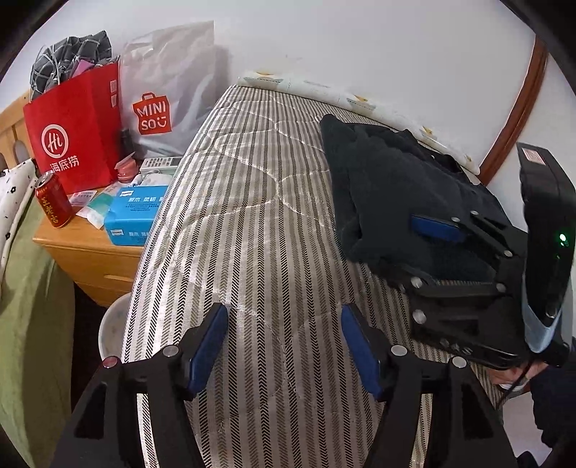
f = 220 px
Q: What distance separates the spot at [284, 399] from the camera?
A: Roughly 3.9 inches.
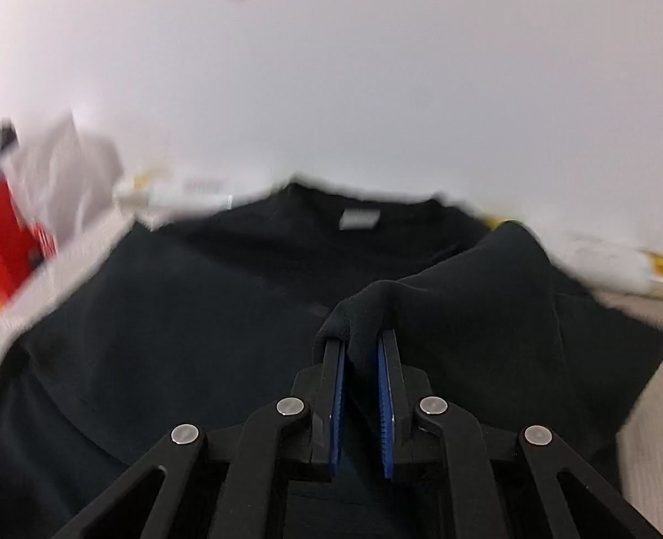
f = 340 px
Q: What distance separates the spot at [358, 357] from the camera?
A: Roughly 4.3 inches.
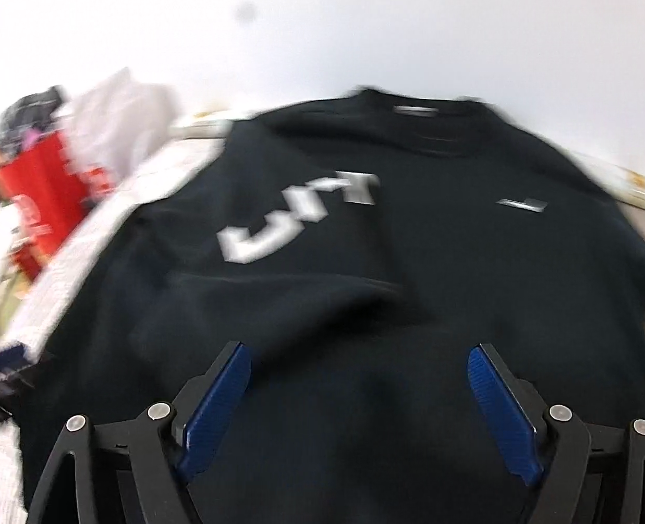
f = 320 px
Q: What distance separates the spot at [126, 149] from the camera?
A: Roughly 20.2 inches.
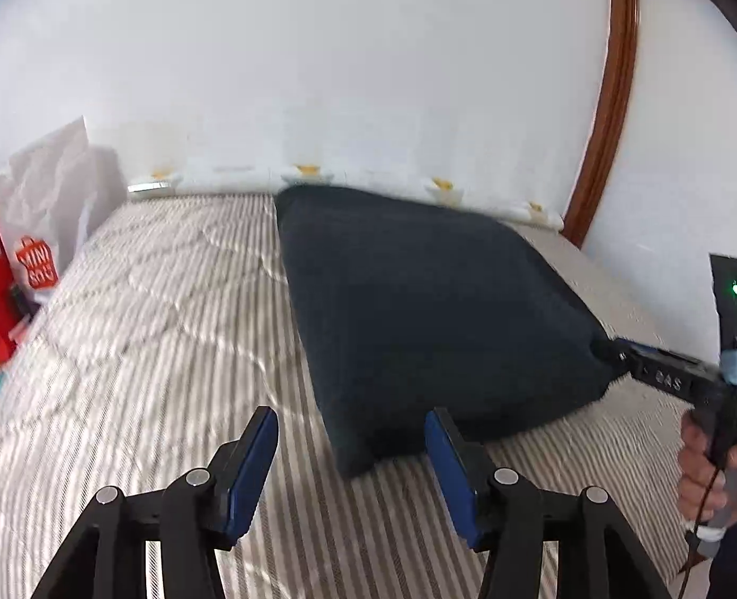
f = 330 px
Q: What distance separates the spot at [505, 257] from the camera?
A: Roughly 11.5 inches.
